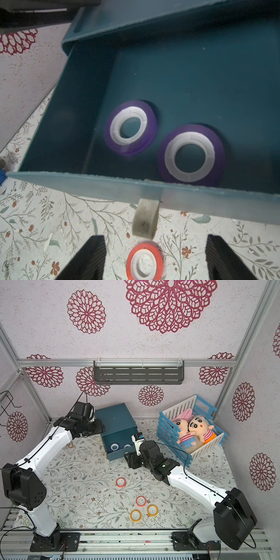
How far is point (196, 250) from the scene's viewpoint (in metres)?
0.246

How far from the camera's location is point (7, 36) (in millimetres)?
549

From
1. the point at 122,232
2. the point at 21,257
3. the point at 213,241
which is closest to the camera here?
the point at 213,241

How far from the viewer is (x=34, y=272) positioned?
1.070ft

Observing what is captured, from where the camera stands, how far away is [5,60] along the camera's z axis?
56.1 cm

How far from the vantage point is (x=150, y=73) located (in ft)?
0.628

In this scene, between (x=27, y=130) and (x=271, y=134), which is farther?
(x=27, y=130)

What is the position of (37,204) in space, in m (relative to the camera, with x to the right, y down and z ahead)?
(-0.212, 0.125, 0.396)

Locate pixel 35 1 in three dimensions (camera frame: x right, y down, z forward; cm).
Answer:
(-7.3, -9.2, 13.7)

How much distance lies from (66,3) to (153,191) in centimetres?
15.1

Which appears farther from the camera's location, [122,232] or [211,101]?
[122,232]

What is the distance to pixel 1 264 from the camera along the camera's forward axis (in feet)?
1.183

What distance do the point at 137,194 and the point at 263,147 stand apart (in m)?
0.098

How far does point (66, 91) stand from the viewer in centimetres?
17.0

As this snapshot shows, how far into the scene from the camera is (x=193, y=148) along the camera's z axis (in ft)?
0.485

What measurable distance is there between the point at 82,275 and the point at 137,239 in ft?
0.762

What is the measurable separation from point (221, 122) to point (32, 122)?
1.775 feet

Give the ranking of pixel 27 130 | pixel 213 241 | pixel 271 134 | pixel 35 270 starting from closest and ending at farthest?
pixel 213 241 < pixel 271 134 < pixel 35 270 < pixel 27 130

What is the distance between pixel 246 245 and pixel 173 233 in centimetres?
10.0

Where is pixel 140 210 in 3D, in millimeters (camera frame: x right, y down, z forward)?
(1, 40, 111)

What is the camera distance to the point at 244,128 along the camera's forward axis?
0.449 feet

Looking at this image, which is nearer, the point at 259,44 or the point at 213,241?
the point at 213,241

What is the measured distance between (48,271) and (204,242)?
0.874 ft
